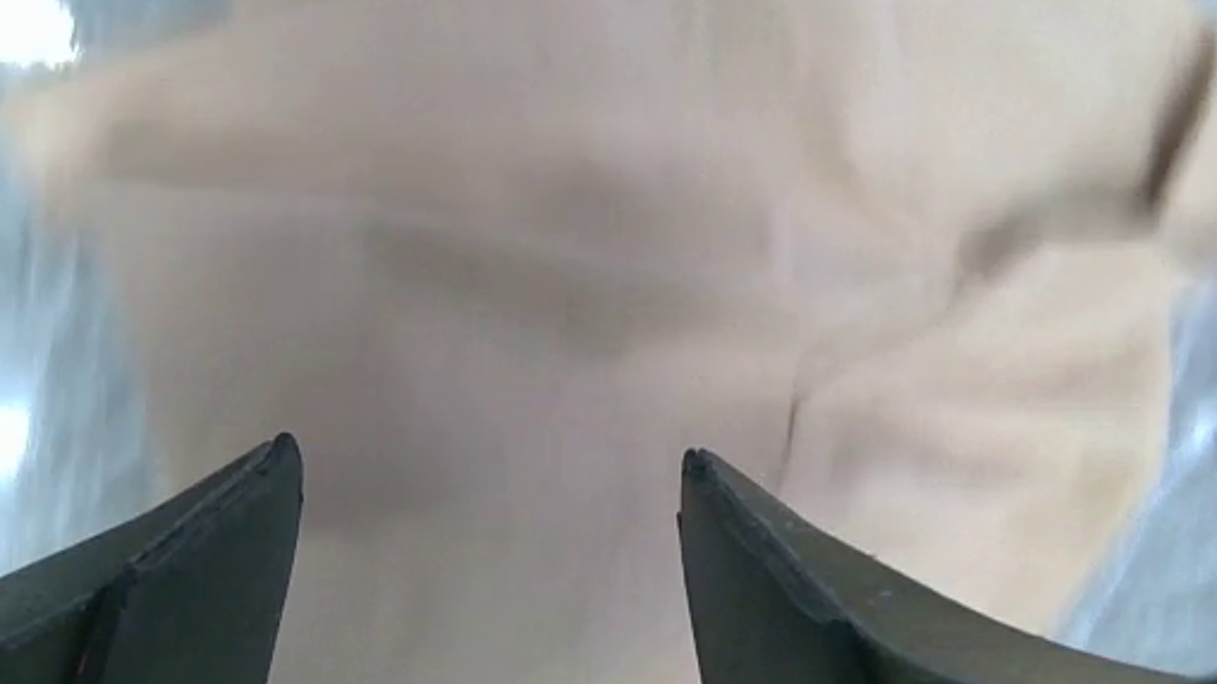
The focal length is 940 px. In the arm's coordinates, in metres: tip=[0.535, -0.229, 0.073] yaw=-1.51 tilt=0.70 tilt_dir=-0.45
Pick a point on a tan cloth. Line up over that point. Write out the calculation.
Tan cloth: at (771, 120)
Spot straight below the gripper: (398, 367)
Offset right in the image: about 0.087 m
Offset up in the image: about 0.051 m
Image right, in the arm's axes = (cos(yaw), sin(yaw)) = (cos(-1.51), sin(-1.51)) = (0.061, -0.998)
Image up, in the arm's axes = (-sin(yaw), cos(yaw)) = (0.998, 0.061)
Move = offset right * image right + offset up * image up = 0.087 * (0.061, -0.998) + 0.051 * (0.998, 0.061) = (0.056, -0.084) m
New position = tip + move = (0.535, -0.229) + (0.056, -0.084) = (0.591, -0.313) m
Length of the move = sqrt(0.056^2 + (-0.084)^2) = 0.101 m
Lined up before moving (within 0.02 m)? 0.101 >= 0.02, so no
